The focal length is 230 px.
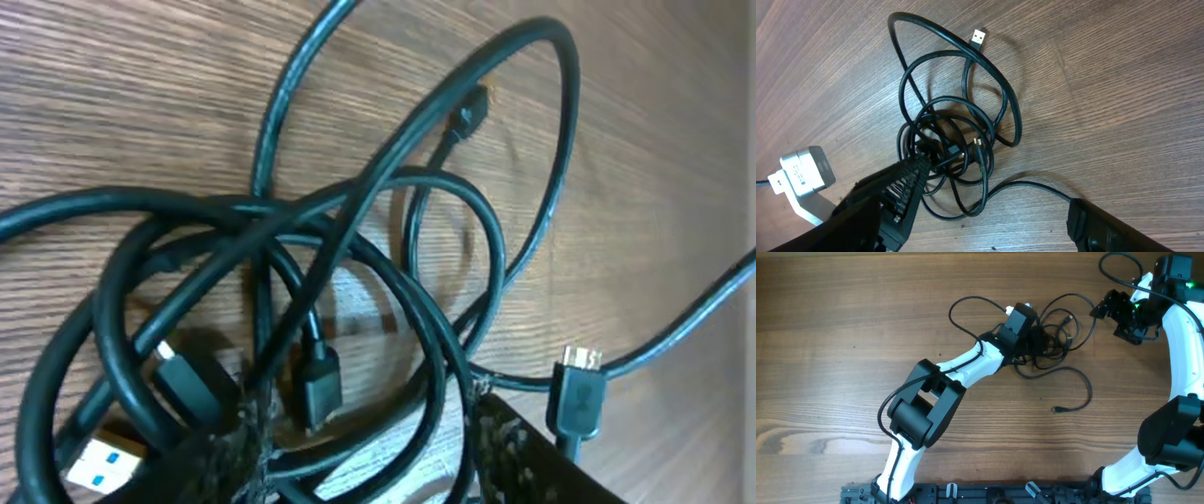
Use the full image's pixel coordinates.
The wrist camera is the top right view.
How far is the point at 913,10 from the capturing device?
0.277 m

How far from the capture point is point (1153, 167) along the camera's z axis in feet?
0.693

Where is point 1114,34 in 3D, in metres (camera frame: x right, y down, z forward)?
(0.120, -0.080, 0.199)

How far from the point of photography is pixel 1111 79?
0.208 metres

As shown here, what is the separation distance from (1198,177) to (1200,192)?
15 millimetres

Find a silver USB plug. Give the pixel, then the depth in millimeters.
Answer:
(979,35), 246 millimeters

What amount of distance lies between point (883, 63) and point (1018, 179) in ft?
0.792

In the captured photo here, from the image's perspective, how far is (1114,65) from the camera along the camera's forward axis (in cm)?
20.4

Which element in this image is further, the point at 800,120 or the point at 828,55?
the point at 800,120

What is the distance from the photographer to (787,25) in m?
0.388

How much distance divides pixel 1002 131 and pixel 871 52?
0.220 metres

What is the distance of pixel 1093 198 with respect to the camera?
0.796 ft

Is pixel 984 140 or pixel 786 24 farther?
pixel 786 24

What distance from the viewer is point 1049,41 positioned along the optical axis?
222 mm

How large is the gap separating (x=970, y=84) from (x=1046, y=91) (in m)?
0.088

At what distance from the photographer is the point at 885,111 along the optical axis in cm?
34.1

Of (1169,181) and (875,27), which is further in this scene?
(875,27)

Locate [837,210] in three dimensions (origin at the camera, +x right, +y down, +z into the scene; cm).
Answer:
(-12.6, 7.7, 20.3)
